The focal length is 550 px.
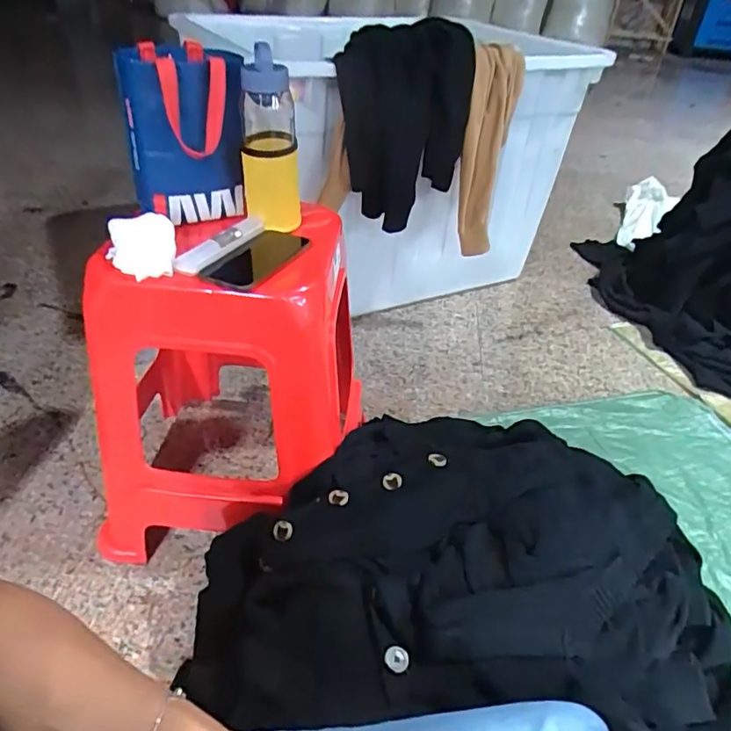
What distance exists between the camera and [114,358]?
710 millimetres

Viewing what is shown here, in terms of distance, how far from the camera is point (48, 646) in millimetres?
332

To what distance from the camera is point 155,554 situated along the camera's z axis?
89.7 centimetres

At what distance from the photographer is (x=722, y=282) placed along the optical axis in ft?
4.41

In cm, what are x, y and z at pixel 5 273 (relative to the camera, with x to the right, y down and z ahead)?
(-93.1, -23.8, 142.3)

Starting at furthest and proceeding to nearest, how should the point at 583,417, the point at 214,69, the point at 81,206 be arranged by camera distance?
1. the point at 81,206
2. the point at 583,417
3. the point at 214,69

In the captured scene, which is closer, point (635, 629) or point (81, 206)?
point (635, 629)

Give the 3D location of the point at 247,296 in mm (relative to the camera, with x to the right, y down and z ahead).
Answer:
(-141, -82, 654)

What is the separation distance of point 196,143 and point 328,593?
1.876 ft

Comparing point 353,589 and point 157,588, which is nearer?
point 353,589

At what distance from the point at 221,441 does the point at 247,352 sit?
1.596 ft

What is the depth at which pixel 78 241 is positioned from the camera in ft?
5.53

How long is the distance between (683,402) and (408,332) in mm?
656

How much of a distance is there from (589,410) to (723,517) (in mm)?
317

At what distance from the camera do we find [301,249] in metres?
0.75

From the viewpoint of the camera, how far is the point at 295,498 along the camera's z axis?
766mm

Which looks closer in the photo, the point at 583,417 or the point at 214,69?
the point at 214,69

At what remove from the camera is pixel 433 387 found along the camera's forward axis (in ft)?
4.14

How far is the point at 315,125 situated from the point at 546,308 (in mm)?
839

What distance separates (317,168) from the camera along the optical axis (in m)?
1.09

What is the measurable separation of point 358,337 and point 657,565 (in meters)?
0.84

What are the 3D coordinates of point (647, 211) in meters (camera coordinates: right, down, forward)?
(0.919, -0.501, 1.789)

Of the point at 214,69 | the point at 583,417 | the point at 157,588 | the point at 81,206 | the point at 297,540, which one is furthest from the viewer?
the point at 81,206
